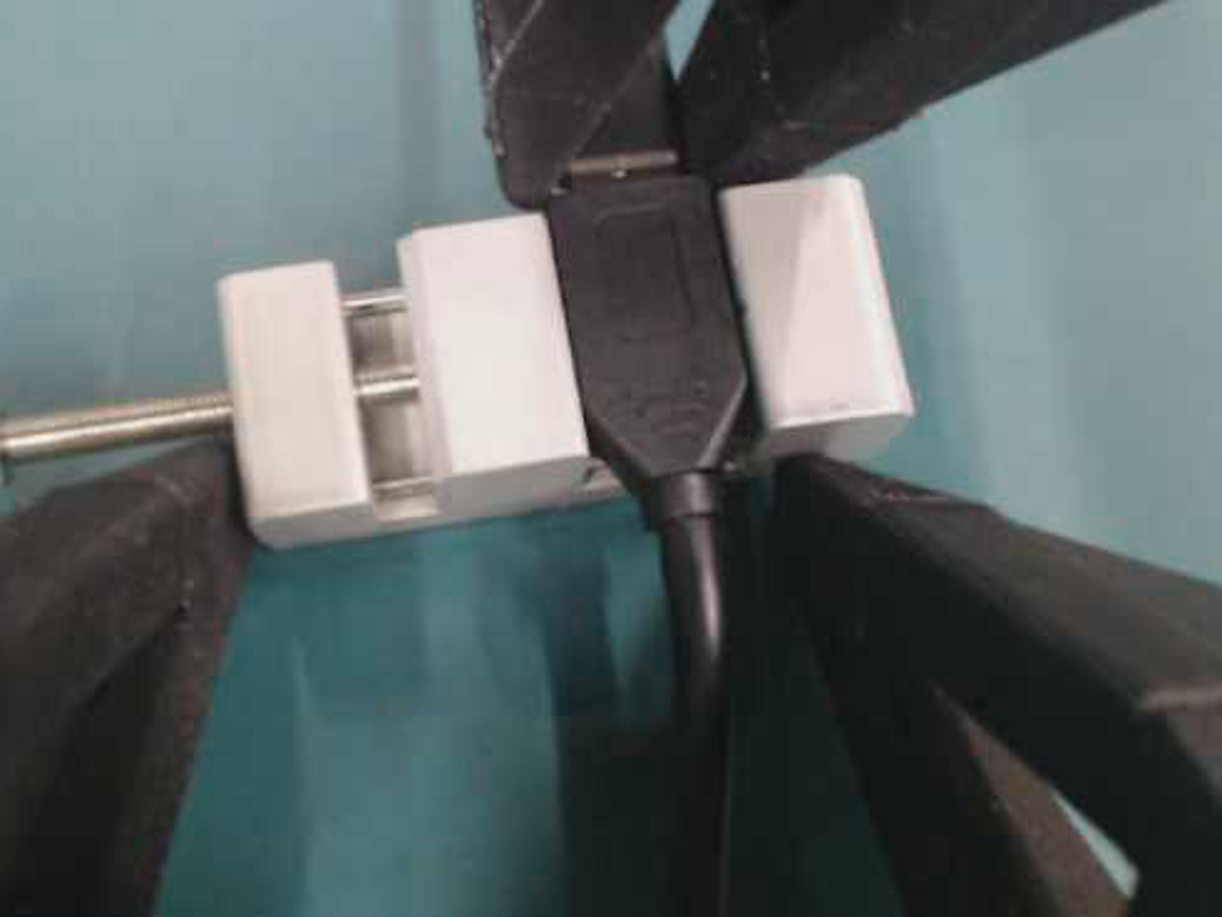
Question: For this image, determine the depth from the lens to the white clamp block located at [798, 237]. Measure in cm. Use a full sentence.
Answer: Looking through the camera, the white clamp block located at [798, 237] is about 16.3 centimeters away.

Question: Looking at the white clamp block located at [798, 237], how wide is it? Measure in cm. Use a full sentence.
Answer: The white clamp block located at [798, 237] is approximately 1.5 centimeters in width.

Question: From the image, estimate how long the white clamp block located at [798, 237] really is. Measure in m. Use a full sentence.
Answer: Along its longest axis, the white clamp block located at [798, 237] measures 0.029 meters.

